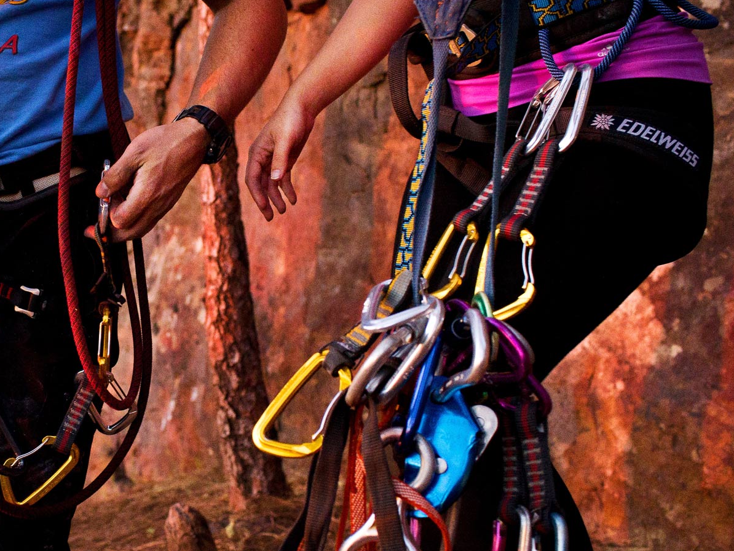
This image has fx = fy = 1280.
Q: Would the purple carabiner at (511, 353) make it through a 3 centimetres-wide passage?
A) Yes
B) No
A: B)
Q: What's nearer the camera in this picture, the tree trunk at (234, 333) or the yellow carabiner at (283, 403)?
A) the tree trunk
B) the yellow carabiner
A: B)
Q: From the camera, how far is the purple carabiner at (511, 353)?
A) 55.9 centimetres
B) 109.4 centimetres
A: B)
